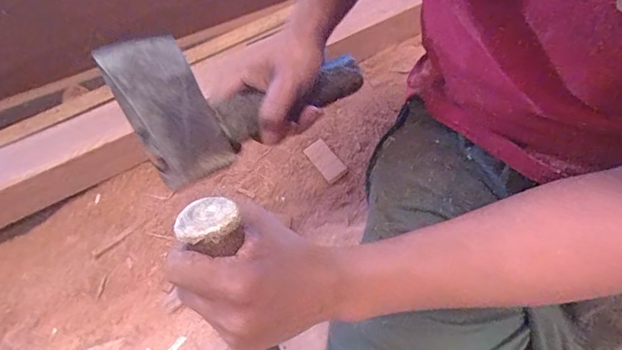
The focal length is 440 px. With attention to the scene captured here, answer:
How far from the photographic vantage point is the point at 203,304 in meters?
0.27

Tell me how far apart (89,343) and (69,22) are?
3.318ft

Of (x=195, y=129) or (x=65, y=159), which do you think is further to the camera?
(x=65, y=159)

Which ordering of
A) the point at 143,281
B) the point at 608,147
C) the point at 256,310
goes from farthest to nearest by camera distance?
the point at 143,281, the point at 608,147, the point at 256,310

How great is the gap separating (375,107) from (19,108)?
88.8 cm

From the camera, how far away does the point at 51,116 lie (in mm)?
1053

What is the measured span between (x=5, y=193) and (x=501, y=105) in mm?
697

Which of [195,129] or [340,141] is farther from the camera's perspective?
[340,141]

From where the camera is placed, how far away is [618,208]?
24.8 centimetres

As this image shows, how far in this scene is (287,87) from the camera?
366mm

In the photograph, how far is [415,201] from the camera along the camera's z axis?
0.40m

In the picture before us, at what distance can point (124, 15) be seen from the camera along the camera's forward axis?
130.9cm

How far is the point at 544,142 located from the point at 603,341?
0.720 ft

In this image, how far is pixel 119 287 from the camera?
0.65m

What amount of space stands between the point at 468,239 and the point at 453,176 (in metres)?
0.12

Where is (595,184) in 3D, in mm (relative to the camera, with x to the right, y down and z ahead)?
(173, 6, 266)

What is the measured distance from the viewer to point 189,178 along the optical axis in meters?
0.32

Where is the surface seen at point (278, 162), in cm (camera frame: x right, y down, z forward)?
(-5.4, -2.1, 72.1)

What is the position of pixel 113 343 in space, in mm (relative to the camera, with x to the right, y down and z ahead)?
(-274, 233, 603)

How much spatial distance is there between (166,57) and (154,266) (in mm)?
413

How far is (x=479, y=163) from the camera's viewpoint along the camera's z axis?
39.3cm

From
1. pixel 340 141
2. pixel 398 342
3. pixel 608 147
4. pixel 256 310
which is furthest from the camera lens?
pixel 340 141

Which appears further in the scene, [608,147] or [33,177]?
[33,177]
